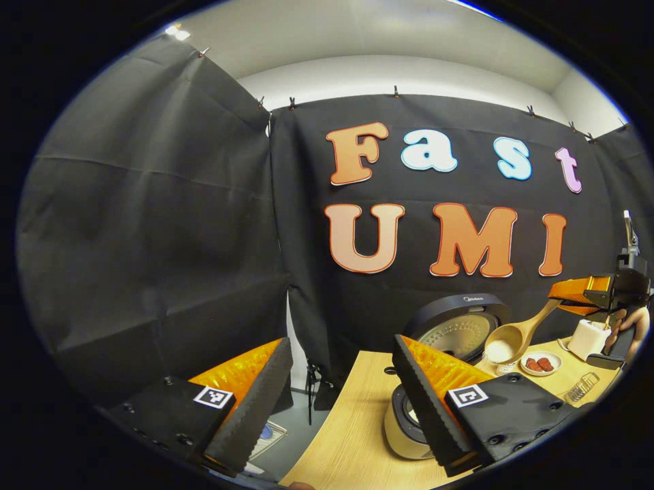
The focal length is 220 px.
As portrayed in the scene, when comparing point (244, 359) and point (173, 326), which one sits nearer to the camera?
point (244, 359)

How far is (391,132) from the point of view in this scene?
813 millimetres

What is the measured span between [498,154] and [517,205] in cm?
26.5

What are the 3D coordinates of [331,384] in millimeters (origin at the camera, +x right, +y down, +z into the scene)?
(15, 998, 1114)

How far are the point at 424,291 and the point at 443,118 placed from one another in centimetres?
88.2

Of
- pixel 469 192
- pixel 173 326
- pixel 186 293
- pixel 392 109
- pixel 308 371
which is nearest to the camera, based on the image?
pixel 173 326

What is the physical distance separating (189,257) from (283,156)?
28.99 inches

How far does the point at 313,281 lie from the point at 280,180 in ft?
1.879

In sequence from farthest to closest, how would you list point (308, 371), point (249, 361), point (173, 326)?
point (308, 371) > point (173, 326) > point (249, 361)

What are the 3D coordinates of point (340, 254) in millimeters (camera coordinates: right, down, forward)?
(60, 45, 935)

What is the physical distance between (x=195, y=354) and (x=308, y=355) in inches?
30.87

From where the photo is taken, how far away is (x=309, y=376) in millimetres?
1119

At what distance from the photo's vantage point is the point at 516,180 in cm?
61.7

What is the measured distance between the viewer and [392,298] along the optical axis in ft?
2.793

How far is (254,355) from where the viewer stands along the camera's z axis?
0.384 feet

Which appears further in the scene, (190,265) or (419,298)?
(419,298)

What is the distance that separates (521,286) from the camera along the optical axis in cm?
62.0

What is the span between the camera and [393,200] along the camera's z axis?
823 mm

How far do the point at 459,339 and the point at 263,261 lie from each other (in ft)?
2.519

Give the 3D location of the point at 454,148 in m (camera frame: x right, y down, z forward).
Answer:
(0.527, -0.469, 0.717)

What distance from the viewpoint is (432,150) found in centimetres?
75.4

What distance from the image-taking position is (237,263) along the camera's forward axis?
0.711 metres

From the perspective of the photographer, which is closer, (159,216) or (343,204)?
(159,216)
